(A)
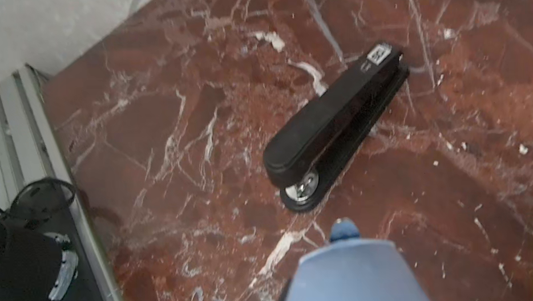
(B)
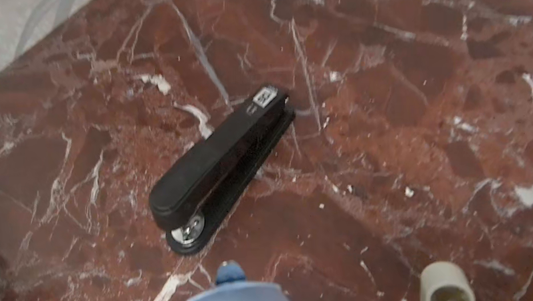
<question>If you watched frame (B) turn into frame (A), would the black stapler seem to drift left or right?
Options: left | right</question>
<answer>right</answer>
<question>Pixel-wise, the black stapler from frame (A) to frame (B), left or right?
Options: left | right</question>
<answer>left</answer>
